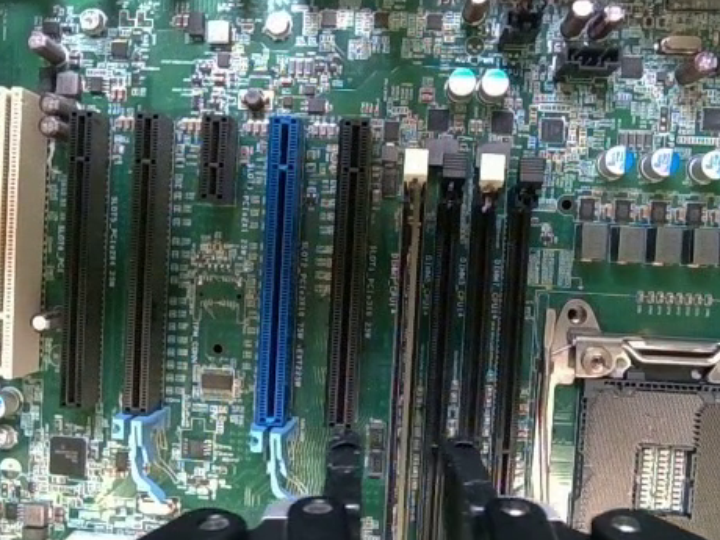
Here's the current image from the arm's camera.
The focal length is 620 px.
Prompt: If you measured from the camera, would point [614, 534] or the motherboard located at [205, 280] be closer?
Response: Point [614, 534]

Prompt: Depth to point [61, 198], please. Give it in cm.
Response: 19.1cm

Prompt: Estimate depth: point [630, 476]. Give it in cm.
Response: 17.9cm

Prompt: Where along the depth axis is point [354, 151], counting from the camera? Give it in cm.
Response: 17.9cm

Prompt: Depth reading at point [639, 176]? Give it in cm.
Response: 18.1cm

Prompt: Camera distance of point [22, 478]? Give it in cm.
Response: 19.4cm

Prompt: Estimate depth: point [359, 306]. Give it in cm.
Response: 18.2cm

